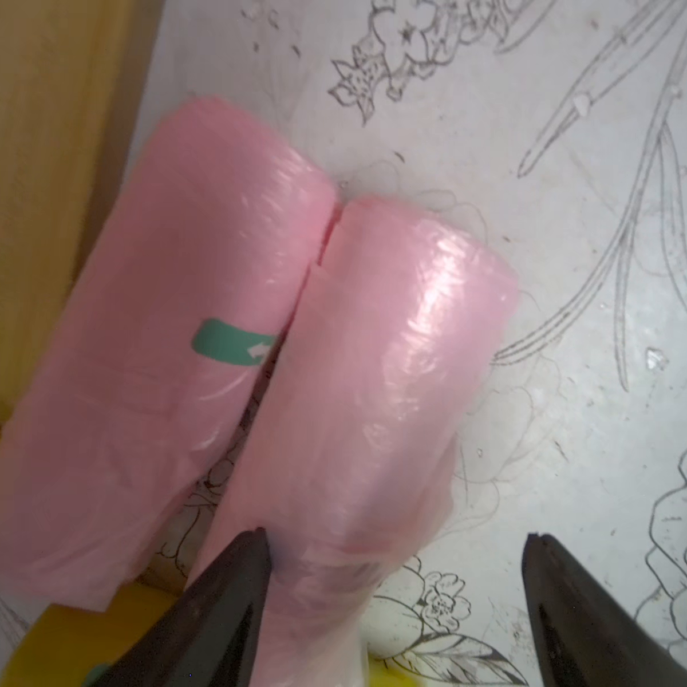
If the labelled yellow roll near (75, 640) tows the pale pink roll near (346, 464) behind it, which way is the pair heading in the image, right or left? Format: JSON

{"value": "left"}

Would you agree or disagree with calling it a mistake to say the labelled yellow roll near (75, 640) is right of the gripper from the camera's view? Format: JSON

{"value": "agree"}

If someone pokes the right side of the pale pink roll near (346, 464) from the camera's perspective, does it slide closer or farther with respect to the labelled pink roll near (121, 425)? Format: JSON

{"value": "closer"}

